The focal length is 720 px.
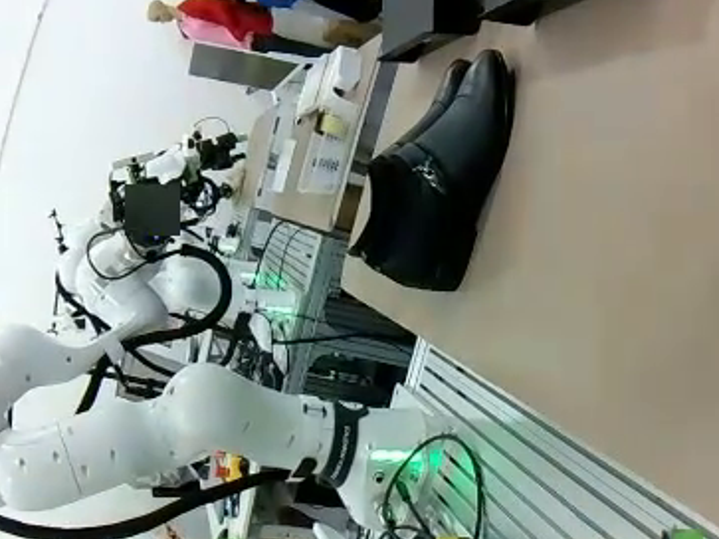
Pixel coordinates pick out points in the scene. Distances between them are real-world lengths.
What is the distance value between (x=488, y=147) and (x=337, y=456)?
1.680 feet

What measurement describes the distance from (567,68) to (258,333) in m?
1.956

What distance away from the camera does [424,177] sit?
72.9 centimetres

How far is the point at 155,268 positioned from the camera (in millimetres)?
1229

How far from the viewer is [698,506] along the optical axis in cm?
36.7

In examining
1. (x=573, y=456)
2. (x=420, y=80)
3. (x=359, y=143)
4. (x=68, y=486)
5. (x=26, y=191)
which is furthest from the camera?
(x=26, y=191)

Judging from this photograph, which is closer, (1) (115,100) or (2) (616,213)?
(2) (616,213)

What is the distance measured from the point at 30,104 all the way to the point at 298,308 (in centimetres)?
353.2

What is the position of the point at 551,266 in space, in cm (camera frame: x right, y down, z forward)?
(16.4, -0.4, 59.7)

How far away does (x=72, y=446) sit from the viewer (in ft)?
2.788

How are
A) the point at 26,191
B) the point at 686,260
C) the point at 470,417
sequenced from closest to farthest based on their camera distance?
1. the point at 686,260
2. the point at 470,417
3. the point at 26,191

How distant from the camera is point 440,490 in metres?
0.966

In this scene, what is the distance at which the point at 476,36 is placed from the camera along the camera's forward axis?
0.892 m

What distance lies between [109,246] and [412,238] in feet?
2.105

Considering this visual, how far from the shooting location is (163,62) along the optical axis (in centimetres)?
497.0

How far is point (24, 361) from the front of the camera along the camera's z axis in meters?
0.959

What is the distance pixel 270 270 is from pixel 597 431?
93.43 inches

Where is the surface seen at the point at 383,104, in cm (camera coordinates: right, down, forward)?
(6.2, -47.7, 202.7)

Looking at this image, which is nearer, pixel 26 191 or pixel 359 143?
pixel 359 143

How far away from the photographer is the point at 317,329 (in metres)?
2.214

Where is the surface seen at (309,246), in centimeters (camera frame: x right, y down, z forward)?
(-15.9, -7.4, 229.3)

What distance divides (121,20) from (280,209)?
302.2 cm
